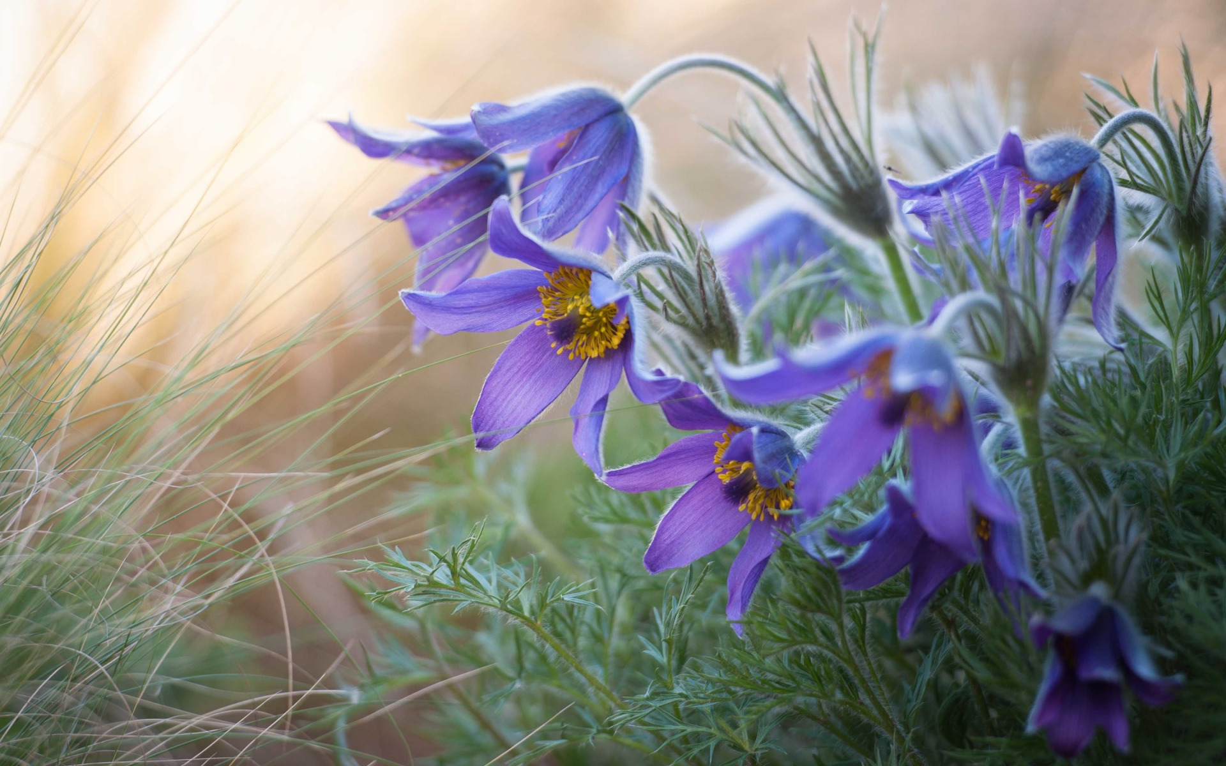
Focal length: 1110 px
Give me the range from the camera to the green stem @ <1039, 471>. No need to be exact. 22 centimeters
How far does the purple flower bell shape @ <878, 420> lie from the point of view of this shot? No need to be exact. 20 centimeters
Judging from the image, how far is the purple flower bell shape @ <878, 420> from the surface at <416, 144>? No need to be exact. 15 centimeters
